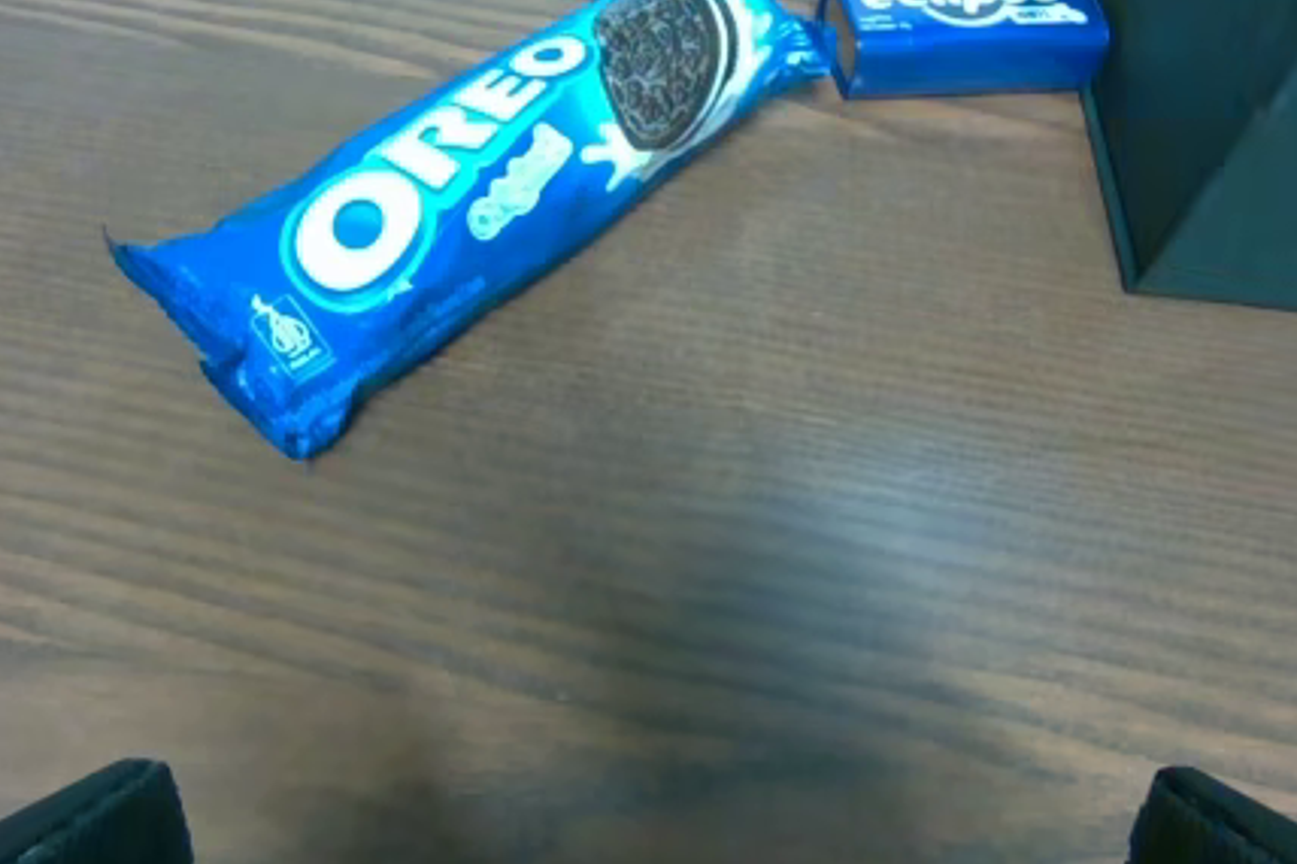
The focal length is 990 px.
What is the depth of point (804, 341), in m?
0.242
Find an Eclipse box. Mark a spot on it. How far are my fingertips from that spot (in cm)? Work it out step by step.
Where the fingertips would meet: at (640, 819), depth ≈ 9.5 cm
Eclipse box: at (968, 25), depth ≈ 27.8 cm
Forward = object depth − fingertip depth = 27.8 − 9.5 = 18.3 cm
Right of the fingertips ≈ 9.1 cm
Down from the fingertips ≈ -16.0 cm
Straight-line distance = √(forward² + right² + down²) = √(18.3² + 9.1² + (-16.0)²) = 26.0 cm
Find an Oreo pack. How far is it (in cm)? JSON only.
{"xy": [465, 201], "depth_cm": 21.2}
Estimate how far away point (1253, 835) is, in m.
0.077
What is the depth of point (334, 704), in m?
0.190
